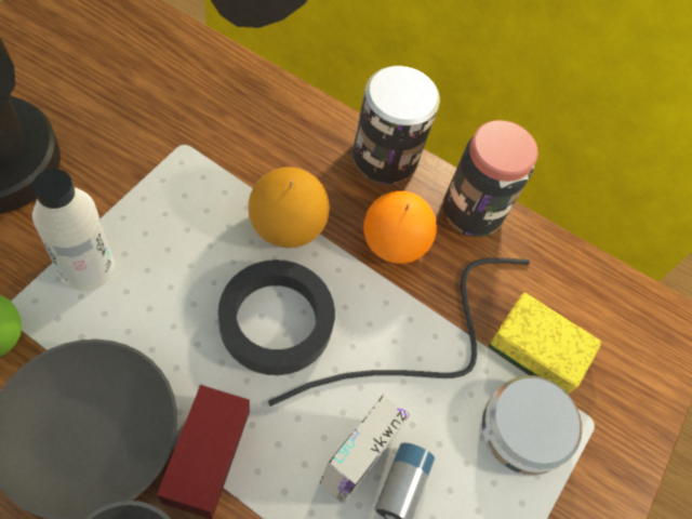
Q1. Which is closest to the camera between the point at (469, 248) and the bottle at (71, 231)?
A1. bottle at (71, 231)

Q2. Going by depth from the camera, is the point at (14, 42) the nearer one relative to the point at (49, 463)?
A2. No

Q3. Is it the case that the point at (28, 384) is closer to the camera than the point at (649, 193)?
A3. Yes

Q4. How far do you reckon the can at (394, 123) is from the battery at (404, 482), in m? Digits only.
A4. 0.329

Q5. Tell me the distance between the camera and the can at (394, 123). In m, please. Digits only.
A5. 0.703

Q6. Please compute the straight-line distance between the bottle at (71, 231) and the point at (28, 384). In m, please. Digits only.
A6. 0.140

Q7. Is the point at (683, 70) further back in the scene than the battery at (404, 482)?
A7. Yes

